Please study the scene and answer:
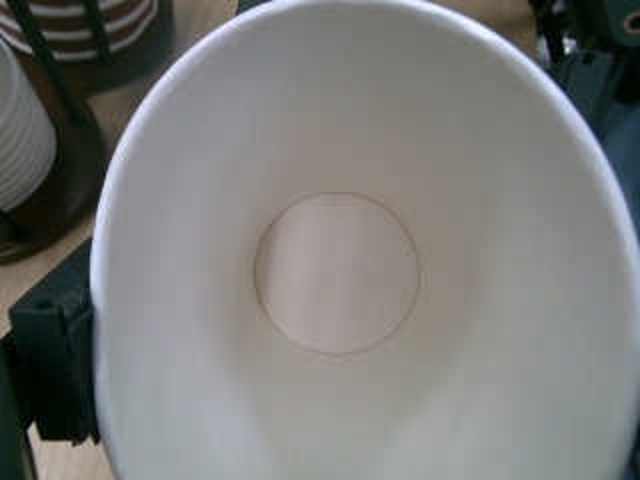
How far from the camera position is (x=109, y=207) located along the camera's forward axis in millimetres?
64

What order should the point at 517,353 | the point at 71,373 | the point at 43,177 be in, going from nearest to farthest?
the point at 71,373 < the point at 517,353 < the point at 43,177

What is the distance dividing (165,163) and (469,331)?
0.07m

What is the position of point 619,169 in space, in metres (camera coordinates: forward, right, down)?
(0.267, 0.173, -0.041)

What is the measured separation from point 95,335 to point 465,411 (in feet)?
0.23

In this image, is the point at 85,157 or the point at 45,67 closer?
the point at 45,67

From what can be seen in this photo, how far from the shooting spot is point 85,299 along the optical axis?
0.06 meters

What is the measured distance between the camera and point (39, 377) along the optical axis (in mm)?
61

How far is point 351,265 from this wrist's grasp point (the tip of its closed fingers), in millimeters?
27

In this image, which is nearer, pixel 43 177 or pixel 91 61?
pixel 43 177

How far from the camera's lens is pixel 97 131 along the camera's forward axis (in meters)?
0.21

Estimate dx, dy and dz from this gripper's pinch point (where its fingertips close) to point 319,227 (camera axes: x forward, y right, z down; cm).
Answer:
(2.5, 0.0, -0.6)

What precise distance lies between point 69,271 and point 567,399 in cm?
8.3

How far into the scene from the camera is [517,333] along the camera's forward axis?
0.273 ft

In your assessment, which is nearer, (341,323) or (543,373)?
(543,373)

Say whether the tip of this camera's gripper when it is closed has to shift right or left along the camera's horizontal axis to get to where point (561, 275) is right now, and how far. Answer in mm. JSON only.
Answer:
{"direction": "right", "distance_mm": 40}

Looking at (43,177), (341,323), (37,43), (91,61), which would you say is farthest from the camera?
(91,61)

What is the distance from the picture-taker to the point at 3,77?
0.494 feet

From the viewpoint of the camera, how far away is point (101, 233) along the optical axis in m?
0.06

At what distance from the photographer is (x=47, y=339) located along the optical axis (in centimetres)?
5.9

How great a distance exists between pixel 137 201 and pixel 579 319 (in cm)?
7.3

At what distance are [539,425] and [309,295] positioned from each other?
76 millimetres

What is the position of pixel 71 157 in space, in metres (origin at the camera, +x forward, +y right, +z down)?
(0.198, -0.120, -0.040)

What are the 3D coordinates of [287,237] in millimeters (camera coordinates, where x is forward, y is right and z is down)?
(138, -11, -1)

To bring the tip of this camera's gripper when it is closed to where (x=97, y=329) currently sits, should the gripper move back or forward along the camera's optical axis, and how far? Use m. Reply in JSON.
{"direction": "back", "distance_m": 0.047}

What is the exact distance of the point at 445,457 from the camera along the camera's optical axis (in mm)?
87
